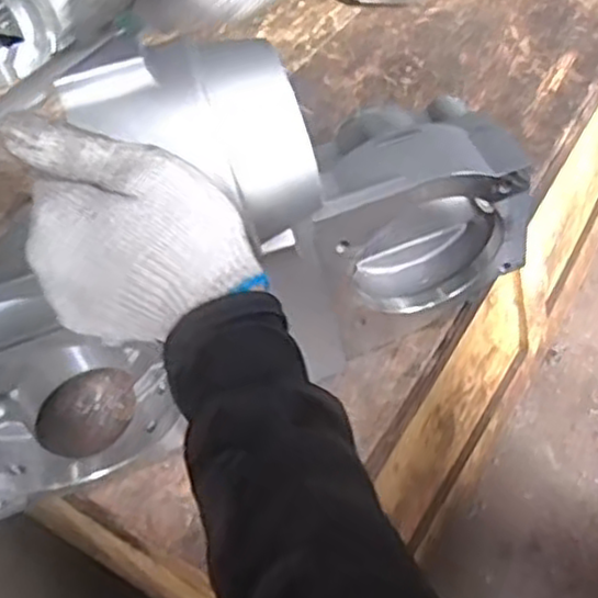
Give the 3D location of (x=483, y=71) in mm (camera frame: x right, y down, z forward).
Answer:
(214, -265, 850)

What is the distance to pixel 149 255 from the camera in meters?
0.35

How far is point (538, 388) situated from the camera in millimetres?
1122

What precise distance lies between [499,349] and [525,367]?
0.11 metres

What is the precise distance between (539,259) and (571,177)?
19.3 cm

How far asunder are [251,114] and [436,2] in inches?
26.53

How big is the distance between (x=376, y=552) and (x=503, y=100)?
2.044 ft

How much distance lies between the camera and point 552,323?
1174 millimetres

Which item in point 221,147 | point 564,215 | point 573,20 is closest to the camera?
point 221,147

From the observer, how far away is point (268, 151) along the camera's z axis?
1.318ft

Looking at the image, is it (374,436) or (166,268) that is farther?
(374,436)

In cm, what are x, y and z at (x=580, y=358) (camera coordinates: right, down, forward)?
(42.7, 9.0, 113.9)

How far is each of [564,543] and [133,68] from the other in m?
0.85

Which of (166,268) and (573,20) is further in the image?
(573,20)

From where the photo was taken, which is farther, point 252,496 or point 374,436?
point 374,436

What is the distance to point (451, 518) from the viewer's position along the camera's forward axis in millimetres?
1044

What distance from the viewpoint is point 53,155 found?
343 millimetres

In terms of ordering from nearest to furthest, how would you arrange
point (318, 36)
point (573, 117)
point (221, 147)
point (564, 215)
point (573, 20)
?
point (221, 147) → point (573, 117) → point (573, 20) → point (318, 36) → point (564, 215)

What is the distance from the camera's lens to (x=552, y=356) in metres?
1.17

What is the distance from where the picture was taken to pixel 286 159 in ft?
1.33

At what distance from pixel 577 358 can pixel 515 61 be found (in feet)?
1.64

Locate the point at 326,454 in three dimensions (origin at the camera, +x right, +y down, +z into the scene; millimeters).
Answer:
(13, 61, 324)

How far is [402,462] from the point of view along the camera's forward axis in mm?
887
